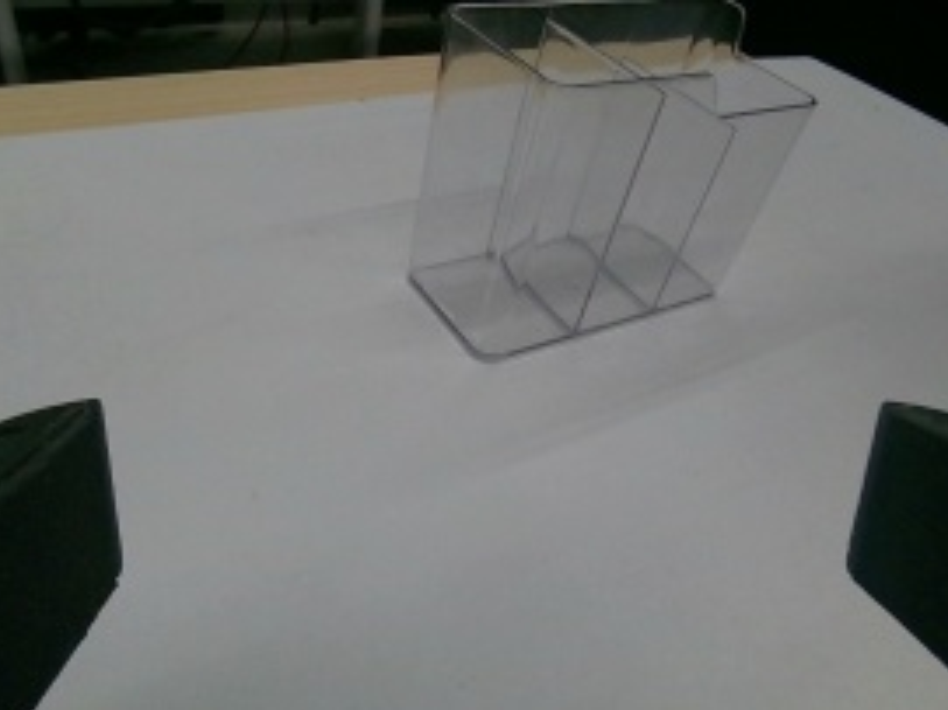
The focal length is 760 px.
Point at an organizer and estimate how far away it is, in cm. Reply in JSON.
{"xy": [610, 131], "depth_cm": 22.6}
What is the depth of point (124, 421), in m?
0.232
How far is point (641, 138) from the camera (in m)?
0.235
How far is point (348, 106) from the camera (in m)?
0.406
